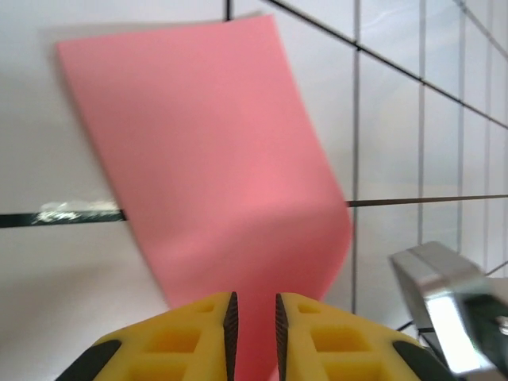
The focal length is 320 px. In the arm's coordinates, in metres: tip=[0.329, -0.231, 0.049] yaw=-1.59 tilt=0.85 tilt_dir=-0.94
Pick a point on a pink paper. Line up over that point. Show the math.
Pink paper: pixel (196, 119)
Going straight down, the gripper lands at: (188, 279)
Offset right in the picture ≈ 0.003 m
Offset up in the picture ≈ 0.064 m
Picture right, in the arm's axes = (cos(yaw), sin(yaw)) = (cos(-1.59), sin(-1.59)) = (-0.019, -1.000)
Picture up, in the arm's axes = (-sin(yaw), cos(yaw)) = (1.000, -0.019)
Move = offset right × picture right + offset up × picture up = 0.003 × (-0.019, -1.000) + 0.064 × (1.000, -0.019) = (0.064, -0.004) m
Target = tip + move = (0.329, -0.231) + (0.064, -0.004) = (0.393, -0.235) m
Distance to move = √(0.064² + (-0.004)²) = 0.064 m
Already lined up (within 0.02 m)? 0.064 ≥ 0.02, so no
